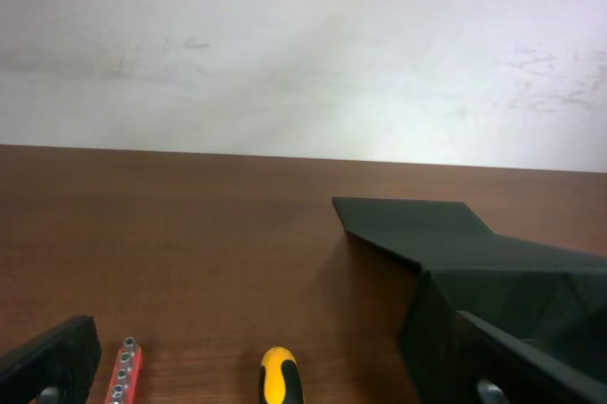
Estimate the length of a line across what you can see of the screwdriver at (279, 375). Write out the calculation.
Real span ≈ 2.6 cm
Endpoints: (260, 375), (298, 375)
Span in the image = 298 - 260 = 38 px
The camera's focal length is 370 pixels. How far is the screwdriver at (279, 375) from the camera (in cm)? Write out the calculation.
Distance = focal length × real span / span in the image = 370 × 2.6 / 38 = 25.3 cm
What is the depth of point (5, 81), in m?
0.53
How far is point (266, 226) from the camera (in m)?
0.45
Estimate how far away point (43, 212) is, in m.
0.43
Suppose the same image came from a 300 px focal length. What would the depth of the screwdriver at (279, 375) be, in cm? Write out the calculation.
Distance = focal length × real span / span in the image = 300 × 2.6 / 38 = 20.5 cm
